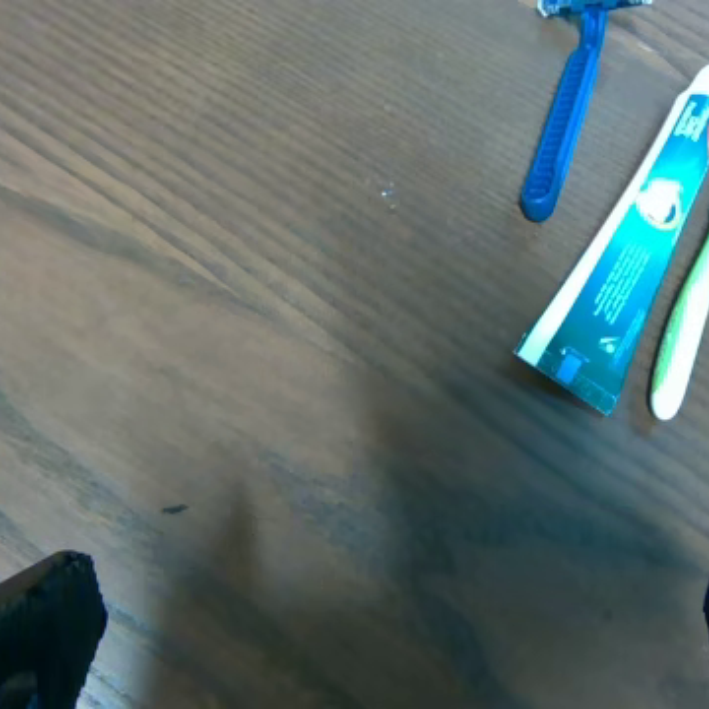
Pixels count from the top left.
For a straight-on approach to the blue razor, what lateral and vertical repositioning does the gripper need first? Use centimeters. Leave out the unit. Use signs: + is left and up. [-5.9, +3.9]
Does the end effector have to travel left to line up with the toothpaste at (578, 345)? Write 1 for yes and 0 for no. 0
